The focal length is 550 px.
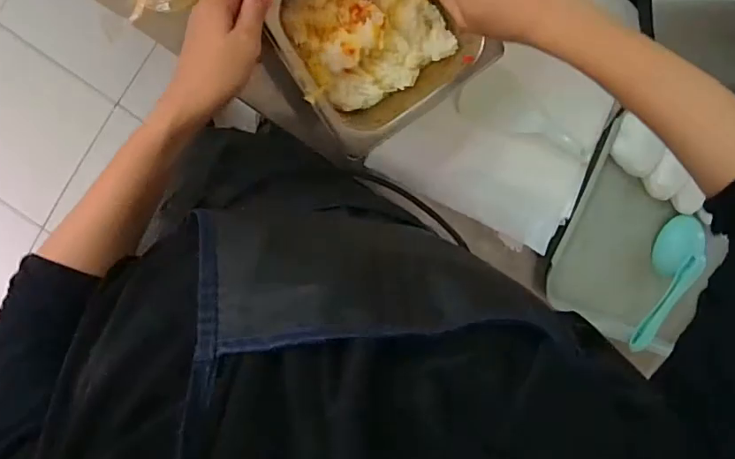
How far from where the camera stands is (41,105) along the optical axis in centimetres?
114.7

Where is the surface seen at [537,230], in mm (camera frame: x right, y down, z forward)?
(198, 6, 612)

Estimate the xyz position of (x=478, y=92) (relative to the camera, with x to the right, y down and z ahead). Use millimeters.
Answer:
(117, -137, 540)

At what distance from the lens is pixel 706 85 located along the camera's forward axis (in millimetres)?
292

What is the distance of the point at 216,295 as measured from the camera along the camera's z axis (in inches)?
9.10

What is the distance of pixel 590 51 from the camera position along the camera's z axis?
0.32 meters

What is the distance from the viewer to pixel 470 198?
0.57 metres

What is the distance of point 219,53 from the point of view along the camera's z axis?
346 millimetres

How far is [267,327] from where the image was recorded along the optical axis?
0.22 metres

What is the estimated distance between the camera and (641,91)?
310 millimetres

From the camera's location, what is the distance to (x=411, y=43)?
0.46 m
